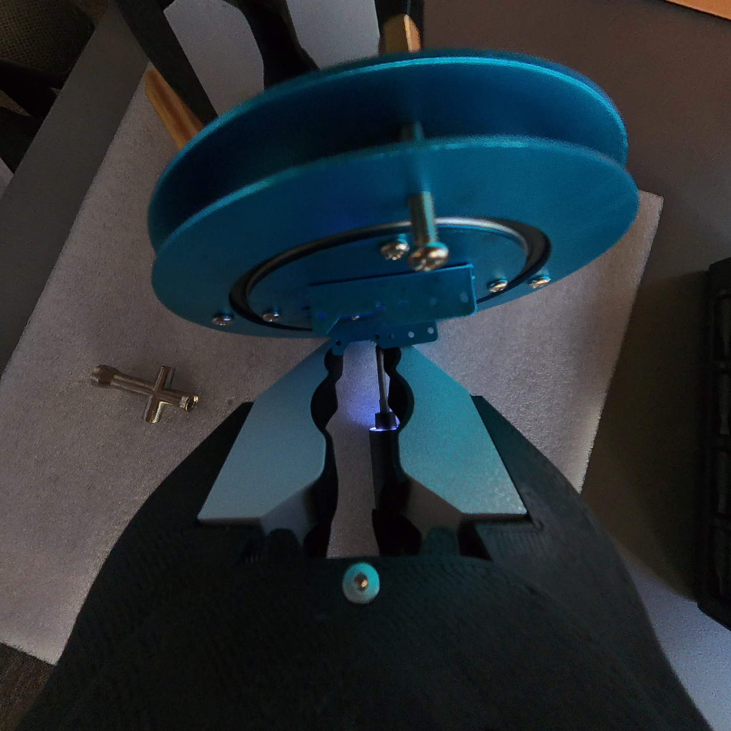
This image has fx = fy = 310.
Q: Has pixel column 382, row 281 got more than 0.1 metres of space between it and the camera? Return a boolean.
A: false
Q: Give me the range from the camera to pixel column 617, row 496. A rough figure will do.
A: 0.15 metres
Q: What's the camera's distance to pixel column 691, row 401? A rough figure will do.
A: 0.16 metres
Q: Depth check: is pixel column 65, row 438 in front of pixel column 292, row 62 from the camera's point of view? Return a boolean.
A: false
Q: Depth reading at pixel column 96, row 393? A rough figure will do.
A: 0.15 metres
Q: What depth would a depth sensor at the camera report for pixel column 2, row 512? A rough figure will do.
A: 0.15 metres
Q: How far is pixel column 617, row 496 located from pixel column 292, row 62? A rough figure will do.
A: 0.23 metres
